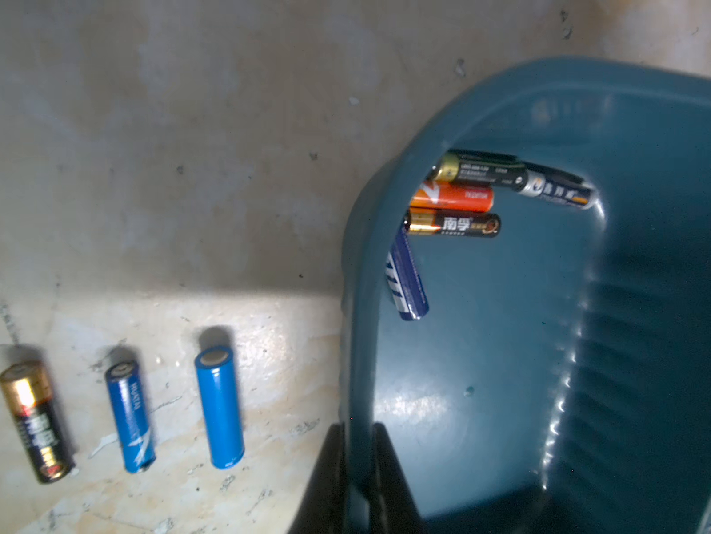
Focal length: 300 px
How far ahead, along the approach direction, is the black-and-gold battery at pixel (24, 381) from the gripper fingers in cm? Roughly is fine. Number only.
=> 1
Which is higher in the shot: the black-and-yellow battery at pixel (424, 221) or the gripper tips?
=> The black-and-yellow battery at pixel (424, 221)
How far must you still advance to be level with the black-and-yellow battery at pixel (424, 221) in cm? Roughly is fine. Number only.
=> 5
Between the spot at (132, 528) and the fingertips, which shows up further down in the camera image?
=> The spot at (132, 528)
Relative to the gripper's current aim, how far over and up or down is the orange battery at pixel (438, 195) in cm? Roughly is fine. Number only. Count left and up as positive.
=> (-3, 6)
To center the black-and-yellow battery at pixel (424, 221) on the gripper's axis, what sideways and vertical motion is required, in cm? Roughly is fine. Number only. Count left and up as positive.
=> (-2, 5)
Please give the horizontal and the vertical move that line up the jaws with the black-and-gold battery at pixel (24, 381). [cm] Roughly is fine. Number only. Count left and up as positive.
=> (11, 1)
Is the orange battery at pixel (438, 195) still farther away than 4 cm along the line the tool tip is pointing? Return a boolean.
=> True
